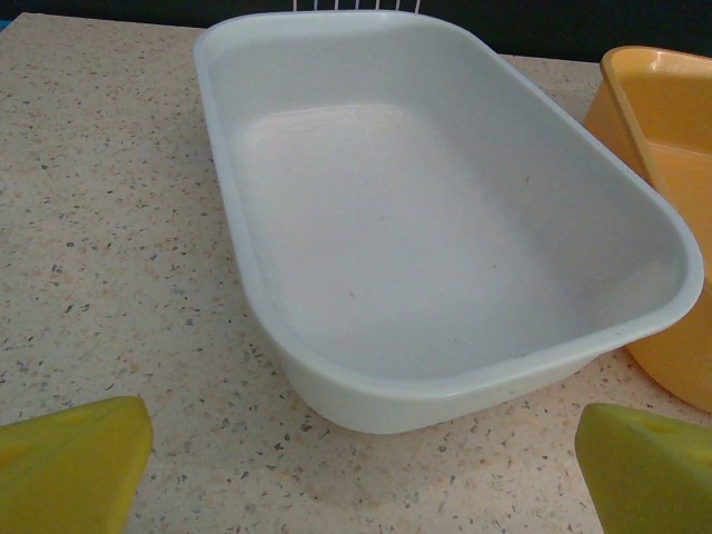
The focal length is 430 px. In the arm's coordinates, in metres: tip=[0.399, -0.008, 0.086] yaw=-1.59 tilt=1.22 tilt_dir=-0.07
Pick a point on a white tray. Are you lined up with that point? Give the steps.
White tray: at (446, 247)
Where the gripper would land if lowered straight down: (334, 511)
Error right in the picture: about 0.054 m
Error up in the picture: about 0.126 m
Picture right, in the arm's axes = (cos(yaw), sin(yaw)) = (cos(-1.59), sin(-1.59)) = (-0.019, -1.000)
Picture up, in the arm's axes = (-sin(yaw), cos(yaw)) = (1.000, -0.019)
Move = error right * picture right + error up * picture up = 0.054 * (-0.019, -1.000) + 0.126 * (1.000, -0.019) = (0.125, -0.056) m
Target = tip + move = (0.399, -0.008) + (0.125, -0.056) = (0.524, -0.064) m
Distance to move = sqrt(0.125^2 + (-0.056)^2) = 0.137 m
Lined up (within 0.02 m)? 0.137 >= 0.02, so no
